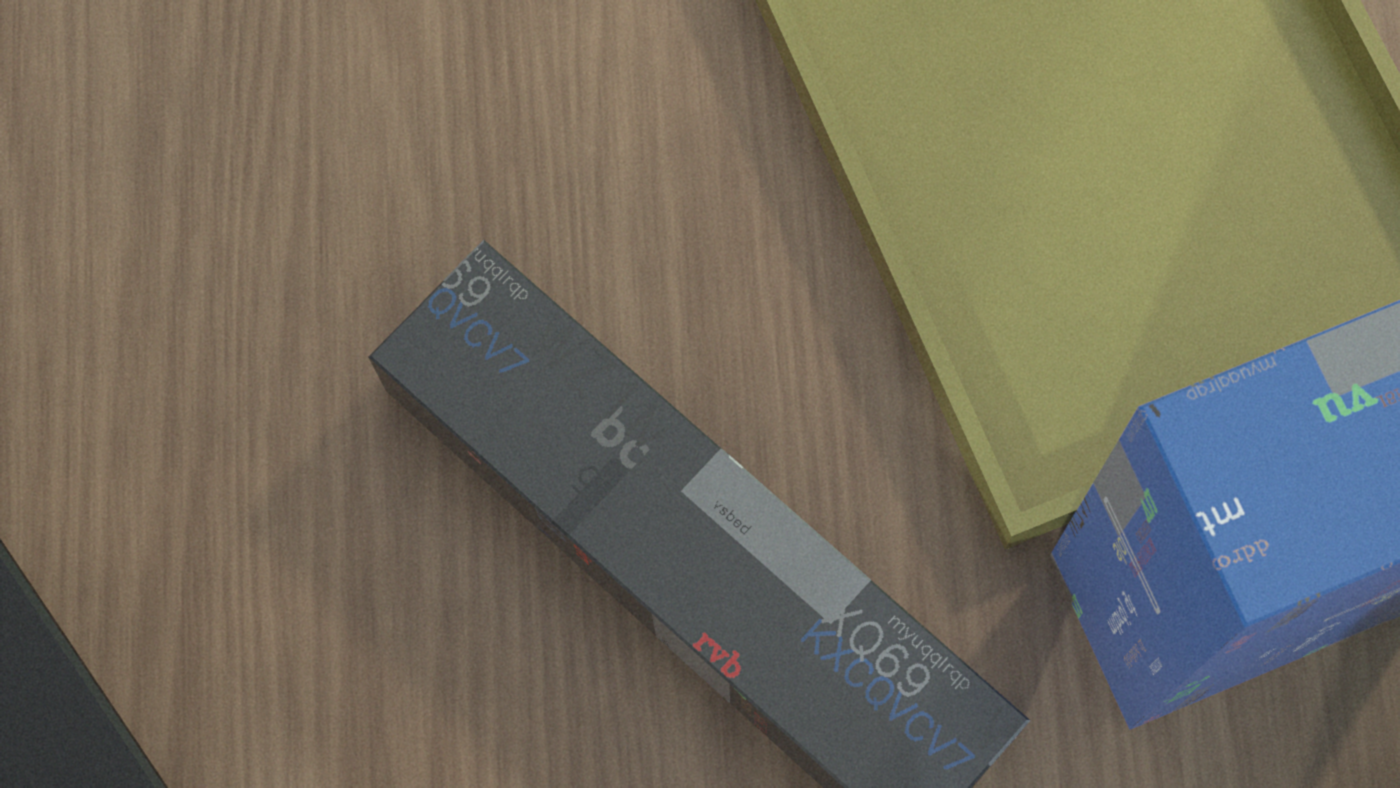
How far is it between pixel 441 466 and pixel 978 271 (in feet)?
0.561

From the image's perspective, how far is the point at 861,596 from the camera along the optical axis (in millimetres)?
659

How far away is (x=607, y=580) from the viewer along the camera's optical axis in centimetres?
67.6

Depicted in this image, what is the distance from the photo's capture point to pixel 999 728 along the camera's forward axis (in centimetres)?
64.9

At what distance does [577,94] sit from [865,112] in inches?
3.51

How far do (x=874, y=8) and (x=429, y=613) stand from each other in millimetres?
231

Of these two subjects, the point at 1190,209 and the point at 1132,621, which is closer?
the point at 1132,621

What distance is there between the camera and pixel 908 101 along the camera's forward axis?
0.736 m

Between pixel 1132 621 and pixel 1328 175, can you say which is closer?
pixel 1132 621

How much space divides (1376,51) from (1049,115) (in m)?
0.099

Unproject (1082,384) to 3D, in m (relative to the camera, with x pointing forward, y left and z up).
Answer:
(0.711, -0.113, 0.003)

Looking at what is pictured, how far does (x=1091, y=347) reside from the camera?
2.342ft

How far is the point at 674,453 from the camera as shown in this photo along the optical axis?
26.43 inches

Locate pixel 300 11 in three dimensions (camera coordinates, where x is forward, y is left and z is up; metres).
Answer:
(0.751, 0.125, 0.120)

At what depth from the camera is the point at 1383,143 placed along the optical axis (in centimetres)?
73.0

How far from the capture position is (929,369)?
70.6cm

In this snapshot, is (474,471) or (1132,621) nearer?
(1132,621)
